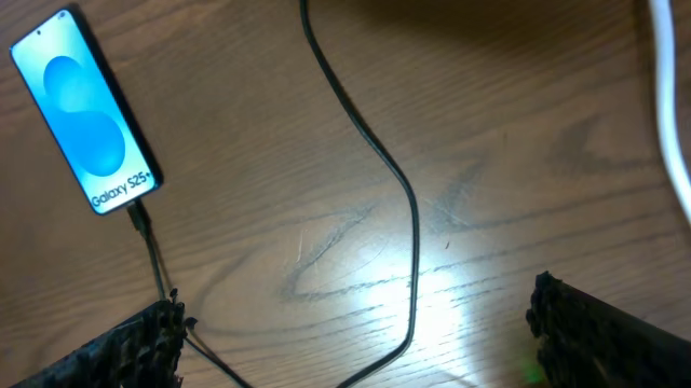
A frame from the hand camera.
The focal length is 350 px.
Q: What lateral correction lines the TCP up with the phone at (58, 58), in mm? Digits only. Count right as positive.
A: -232
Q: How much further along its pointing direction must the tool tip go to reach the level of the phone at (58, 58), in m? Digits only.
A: 0.229
